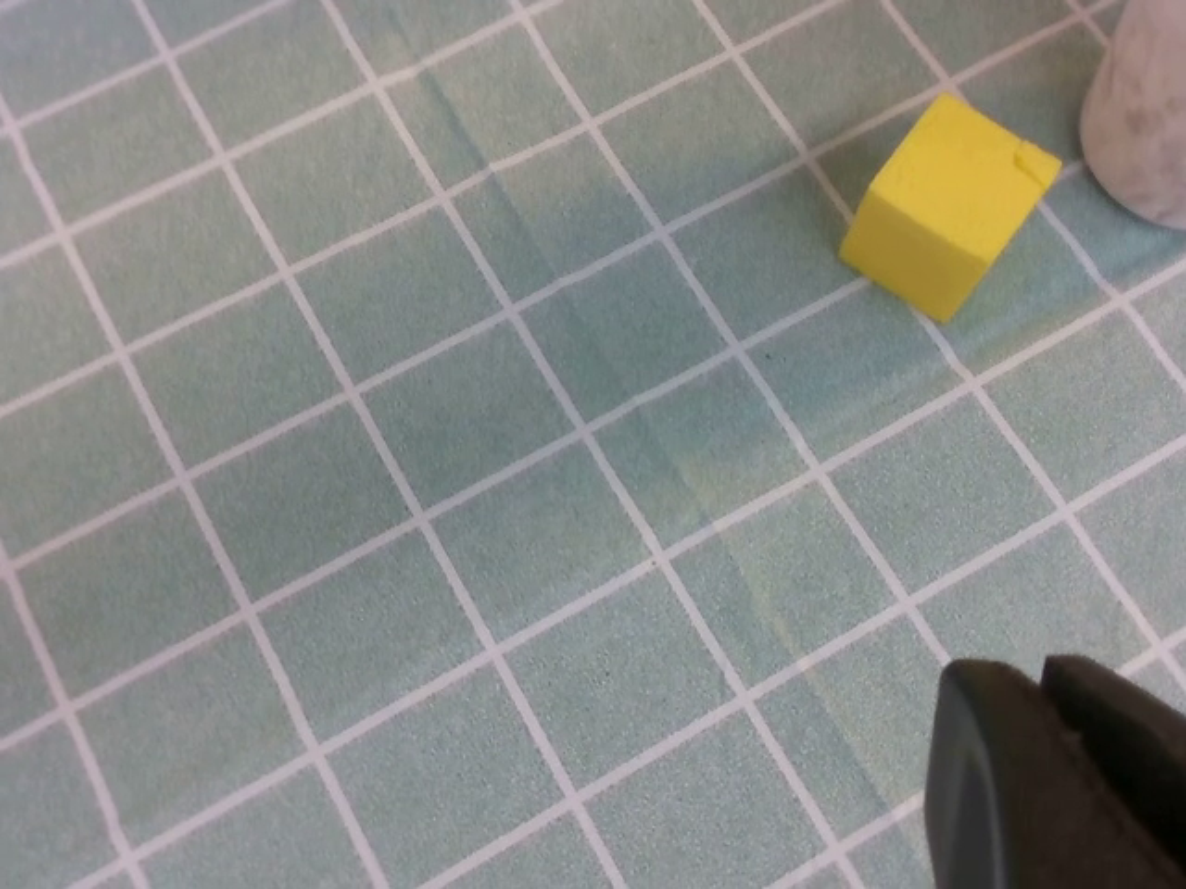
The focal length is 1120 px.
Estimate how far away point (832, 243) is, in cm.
31.2
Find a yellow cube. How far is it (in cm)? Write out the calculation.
Location: (960, 184)
Edge pixels: (887, 164), (1004, 249)
Span in pixels = √((1004 − 887)² + (249 − 164)²) = 145 px
Actual span ≈ 3.5 cm
Depth = focal length × actual span ÷ span in pixels = 1120 × 3.5 ÷ 145 = 27.0 cm
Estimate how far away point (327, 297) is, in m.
0.309
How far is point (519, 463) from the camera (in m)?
0.293
